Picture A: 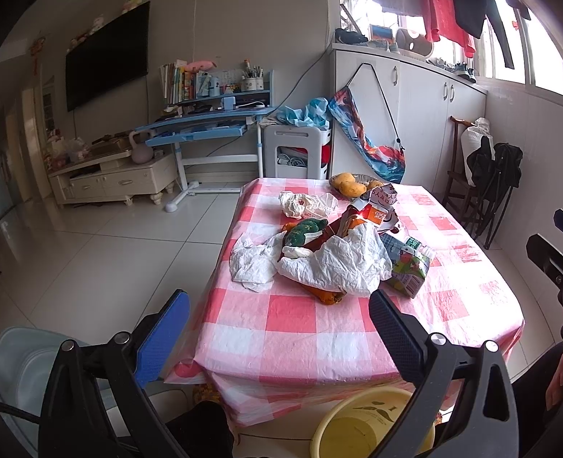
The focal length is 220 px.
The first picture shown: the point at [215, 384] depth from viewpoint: 20 cm
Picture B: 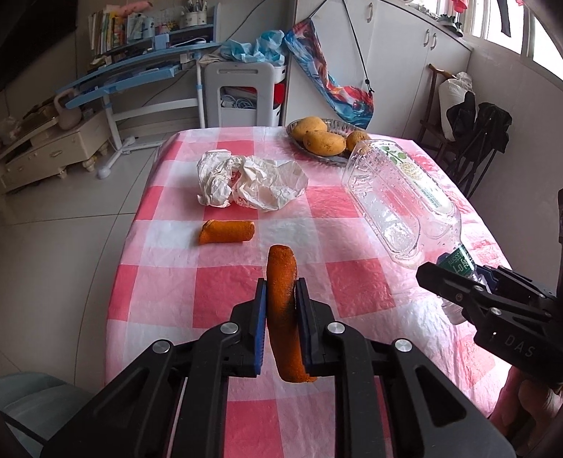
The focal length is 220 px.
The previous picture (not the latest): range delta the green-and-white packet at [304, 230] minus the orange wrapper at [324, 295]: 6 cm
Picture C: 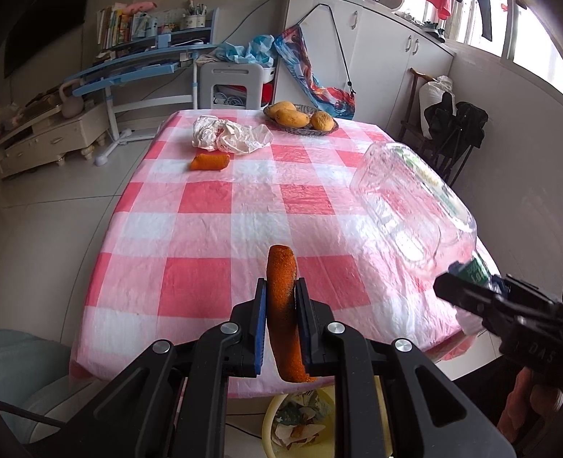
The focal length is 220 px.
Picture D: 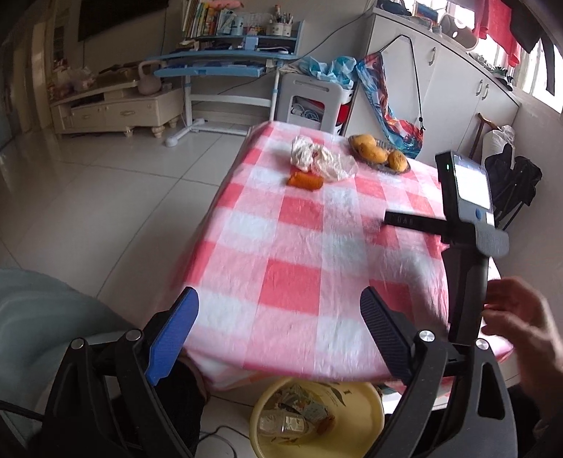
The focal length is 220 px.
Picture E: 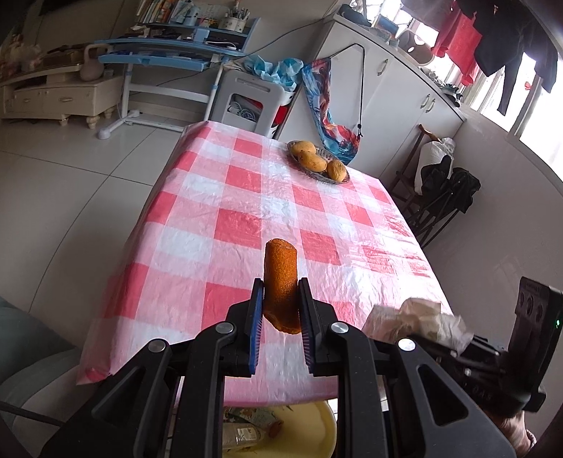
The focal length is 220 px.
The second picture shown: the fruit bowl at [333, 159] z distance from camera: 30 cm
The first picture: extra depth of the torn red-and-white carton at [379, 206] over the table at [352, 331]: 8 cm
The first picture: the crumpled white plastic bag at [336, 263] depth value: 26 cm
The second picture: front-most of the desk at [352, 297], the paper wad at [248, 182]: the desk
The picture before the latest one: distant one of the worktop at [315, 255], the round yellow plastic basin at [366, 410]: the round yellow plastic basin
